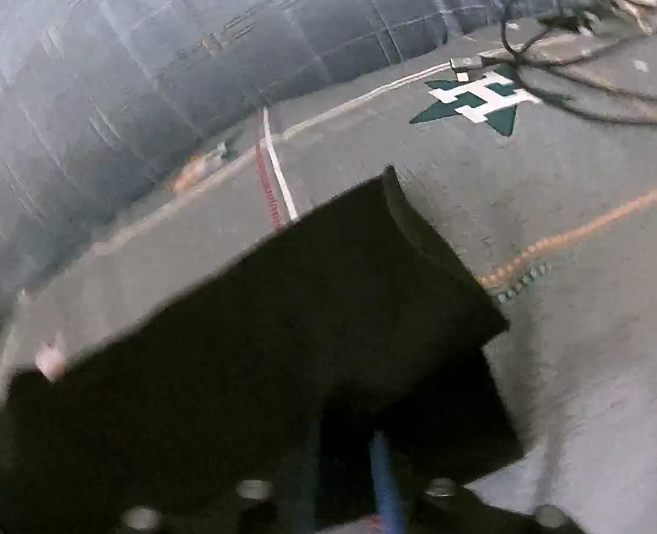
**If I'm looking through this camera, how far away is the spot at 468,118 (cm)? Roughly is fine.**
Roughly 21 cm

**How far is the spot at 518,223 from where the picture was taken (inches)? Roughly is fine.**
Roughly 6 in

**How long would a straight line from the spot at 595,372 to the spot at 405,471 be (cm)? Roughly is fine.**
Roughly 8 cm

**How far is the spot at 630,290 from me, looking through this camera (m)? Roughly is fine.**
Roughly 0.11 m

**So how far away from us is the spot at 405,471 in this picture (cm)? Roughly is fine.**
Roughly 8 cm

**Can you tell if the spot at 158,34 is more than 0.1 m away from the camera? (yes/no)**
Yes

